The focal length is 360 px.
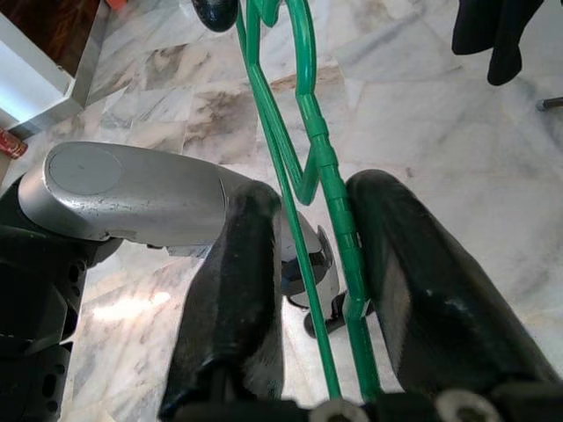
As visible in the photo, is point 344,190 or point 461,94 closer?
point 344,190

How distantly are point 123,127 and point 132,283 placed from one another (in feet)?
2.18

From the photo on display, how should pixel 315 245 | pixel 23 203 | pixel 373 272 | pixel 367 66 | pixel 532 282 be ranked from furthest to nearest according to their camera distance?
pixel 367 66 → pixel 532 282 → pixel 315 245 → pixel 23 203 → pixel 373 272

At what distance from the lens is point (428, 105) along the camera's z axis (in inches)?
34.91

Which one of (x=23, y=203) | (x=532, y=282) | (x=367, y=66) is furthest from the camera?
(x=367, y=66)

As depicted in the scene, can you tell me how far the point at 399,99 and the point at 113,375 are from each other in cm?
102.6

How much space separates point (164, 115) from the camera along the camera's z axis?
50.61 inches

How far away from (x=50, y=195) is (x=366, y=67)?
3.080 ft

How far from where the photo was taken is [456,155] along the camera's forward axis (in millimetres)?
842

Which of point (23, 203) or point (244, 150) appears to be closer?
point (23, 203)

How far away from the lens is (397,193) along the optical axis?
76 millimetres

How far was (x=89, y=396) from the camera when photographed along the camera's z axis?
2.925ft

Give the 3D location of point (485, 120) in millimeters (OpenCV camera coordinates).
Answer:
(498, -210, 855)

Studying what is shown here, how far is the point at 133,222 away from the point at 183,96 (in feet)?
3.75

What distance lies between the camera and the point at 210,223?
11.42 inches

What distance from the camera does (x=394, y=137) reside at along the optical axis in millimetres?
881

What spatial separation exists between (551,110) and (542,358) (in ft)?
3.33

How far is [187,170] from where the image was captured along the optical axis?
0.945 ft

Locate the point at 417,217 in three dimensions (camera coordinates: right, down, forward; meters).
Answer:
(0.027, 0.002, 0.070)

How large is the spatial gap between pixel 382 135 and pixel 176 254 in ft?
2.35

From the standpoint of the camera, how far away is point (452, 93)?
88.3 centimetres

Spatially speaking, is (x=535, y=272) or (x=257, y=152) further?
(x=257, y=152)

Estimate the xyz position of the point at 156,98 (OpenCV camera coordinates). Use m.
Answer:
(-0.482, -0.417, 1.358)
